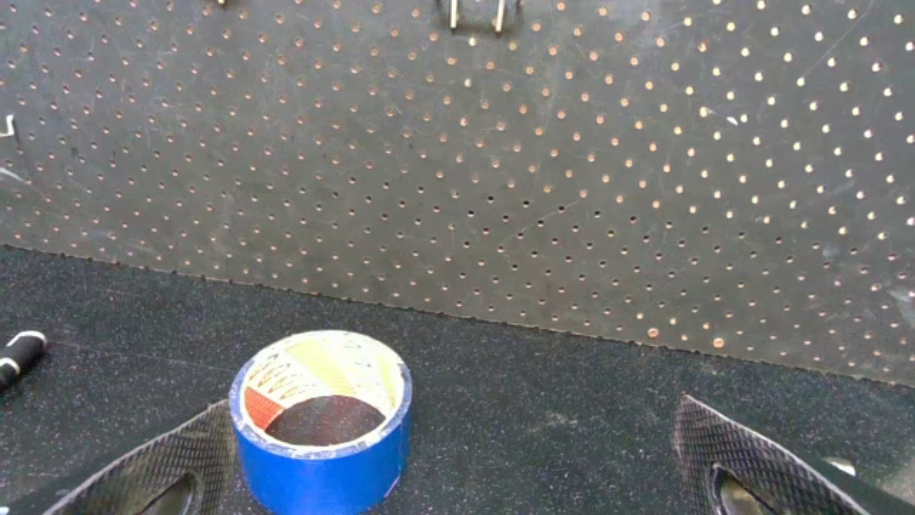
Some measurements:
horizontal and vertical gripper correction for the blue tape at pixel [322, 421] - left by 8.3 centimetres; down by 14.5 centimetres
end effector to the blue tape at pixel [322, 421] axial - 12.9 centimetres
